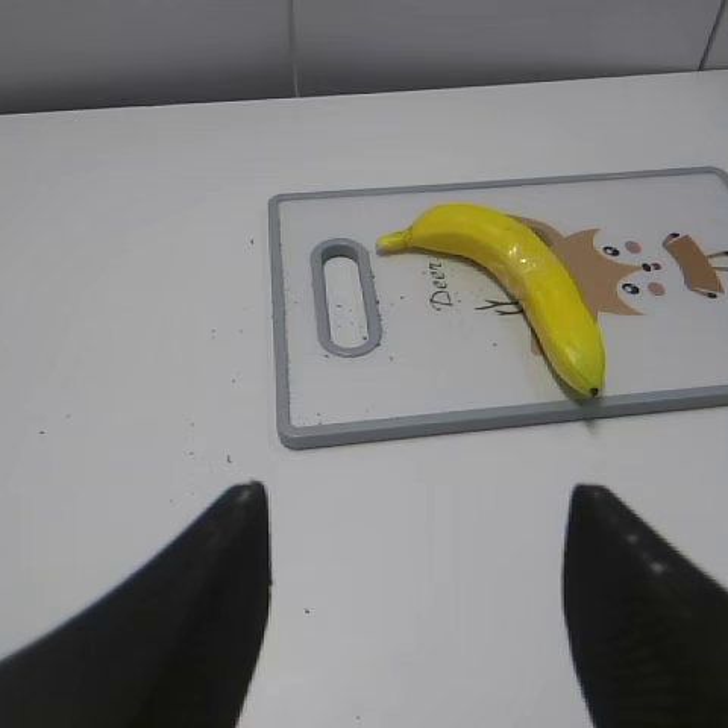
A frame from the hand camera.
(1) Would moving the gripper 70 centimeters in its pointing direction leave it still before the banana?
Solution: No.
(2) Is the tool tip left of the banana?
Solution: Yes.
